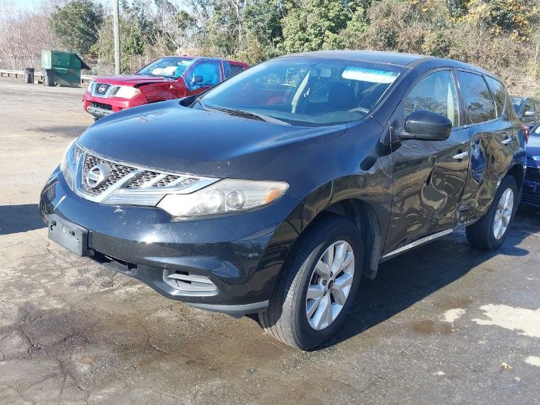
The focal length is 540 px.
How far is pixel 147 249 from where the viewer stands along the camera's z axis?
2731 millimetres

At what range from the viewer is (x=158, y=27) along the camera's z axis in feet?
106

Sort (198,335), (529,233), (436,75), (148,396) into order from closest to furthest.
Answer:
(148,396) < (198,335) < (436,75) < (529,233)

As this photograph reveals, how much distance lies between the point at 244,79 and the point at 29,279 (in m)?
2.26

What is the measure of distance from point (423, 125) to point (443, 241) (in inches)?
106

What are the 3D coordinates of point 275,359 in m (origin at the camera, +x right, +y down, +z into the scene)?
(0.03, 0.91, 3.18)

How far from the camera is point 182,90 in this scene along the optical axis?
424 inches

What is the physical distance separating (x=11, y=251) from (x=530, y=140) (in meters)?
6.71

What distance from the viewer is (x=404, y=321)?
12.5 feet

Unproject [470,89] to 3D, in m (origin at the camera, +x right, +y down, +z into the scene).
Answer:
(1.77, -1.00, 4.72)

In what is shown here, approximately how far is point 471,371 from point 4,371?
8.59 feet

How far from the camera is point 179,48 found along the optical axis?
31.4 meters

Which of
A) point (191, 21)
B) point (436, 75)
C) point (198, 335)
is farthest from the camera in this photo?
point (191, 21)

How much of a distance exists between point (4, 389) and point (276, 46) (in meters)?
23.2

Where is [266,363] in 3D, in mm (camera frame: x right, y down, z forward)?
(-20, 923, 3133)

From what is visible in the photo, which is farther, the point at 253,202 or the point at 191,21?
the point at 191,21

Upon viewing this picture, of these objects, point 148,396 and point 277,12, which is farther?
point 277,12

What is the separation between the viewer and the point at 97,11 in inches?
1566

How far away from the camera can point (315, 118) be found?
3.60 metres

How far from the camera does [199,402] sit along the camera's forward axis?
8.95 feet

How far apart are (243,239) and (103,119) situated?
5.58 ft

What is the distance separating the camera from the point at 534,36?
824 inches

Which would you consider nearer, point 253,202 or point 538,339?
point 253,202
